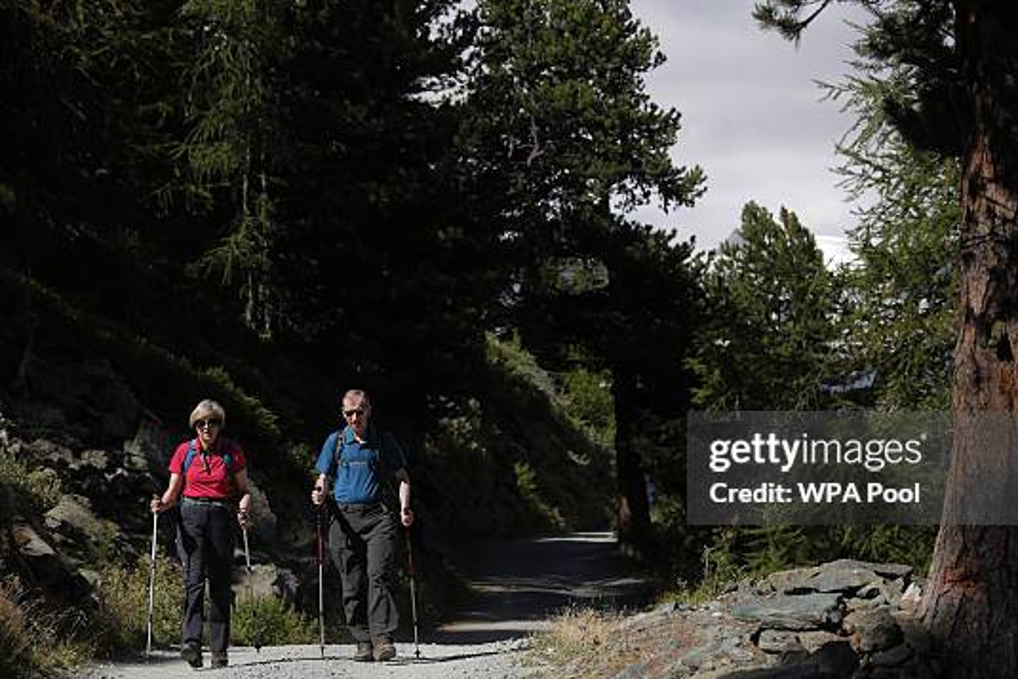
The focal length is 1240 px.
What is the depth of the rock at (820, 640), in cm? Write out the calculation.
Edge pixels: (805, 651), (846, 637)
Physical size ≈ 31.6 cm
Apparent size = sqrt((846 - 805)^2 + (651 - 637)^2) = 43 px
Distance = focal length * physical size / apparent size = 1240 * 31.6 / 43 = 911.3 cm
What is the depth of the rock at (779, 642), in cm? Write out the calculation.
Edge pixels: (755, 643), (803, 647)
Physical size ≈ 35.5 cm
Apparent size = sqrt((803 - 755)^2 + (647 - 643)^2) = 48 px
Distance = focal length * physical size / apparent size = 1240 * 35.5 / 48 = 917.1 cm
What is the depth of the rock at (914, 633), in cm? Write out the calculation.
Edge pixels: (909, 612), (922, 656)
Physical size ≈ 31.7 cm
Apparent size = sqrt((922 - 909)^2 + (656 - 612)^2) = 46 px
Distance = focal length * physical size / apparent size = 1240 * 31.7 / 46 = 854.5 cm
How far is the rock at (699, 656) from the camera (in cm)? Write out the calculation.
Edge pixels: (679, 666), (720, 646)
Physical size ≈ 33.9 cm
Apparent size = sqrt((720 - 679)^2 + (666 - 646)^2) = 46 px
Distance = focal length * physical size / apparent size = 1240 * 33.9 / 46 = 913.8 cm
